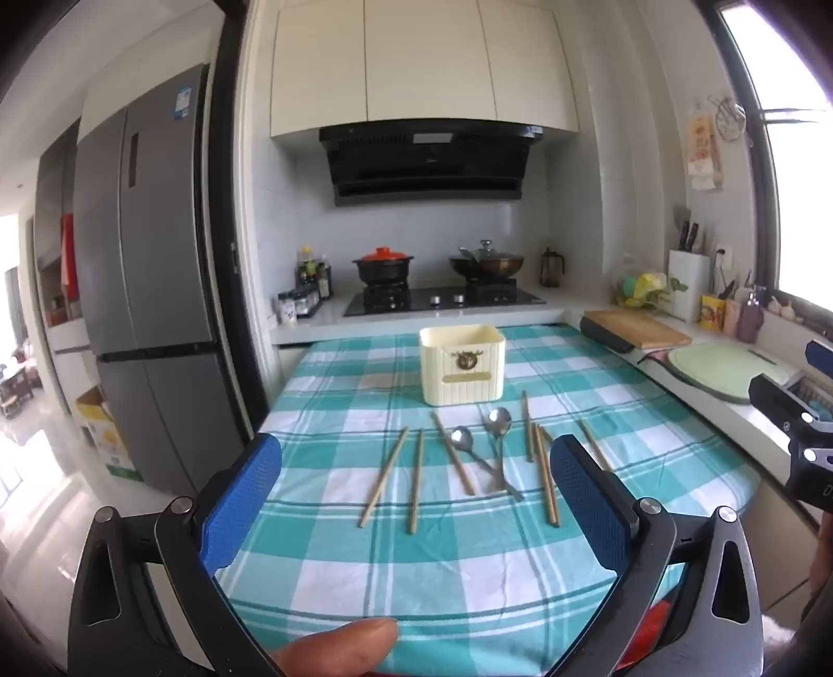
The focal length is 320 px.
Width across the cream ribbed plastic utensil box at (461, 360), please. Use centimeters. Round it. Just about 16 centimeters.
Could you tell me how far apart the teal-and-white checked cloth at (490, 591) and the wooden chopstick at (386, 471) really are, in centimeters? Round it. Around 24 centimeters, point to point.
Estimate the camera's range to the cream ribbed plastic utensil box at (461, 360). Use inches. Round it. Its depth is about 23 inches.
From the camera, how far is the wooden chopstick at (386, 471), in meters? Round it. About 0.45 meters.
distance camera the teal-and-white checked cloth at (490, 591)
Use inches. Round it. About 10 inches.
